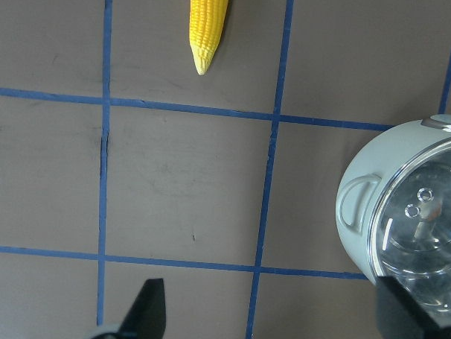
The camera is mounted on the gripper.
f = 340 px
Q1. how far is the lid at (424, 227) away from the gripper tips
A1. It's 407 mm.

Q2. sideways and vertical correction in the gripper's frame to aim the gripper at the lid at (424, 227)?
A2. Move 246 mm right and 69 mm down.

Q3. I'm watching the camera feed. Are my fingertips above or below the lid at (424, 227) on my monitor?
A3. In the shot, the fingertips are below the lid at (424, 227).

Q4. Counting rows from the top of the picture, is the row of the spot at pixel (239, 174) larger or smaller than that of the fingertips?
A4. The row number is smaller for the spot at pixel (239, 174).

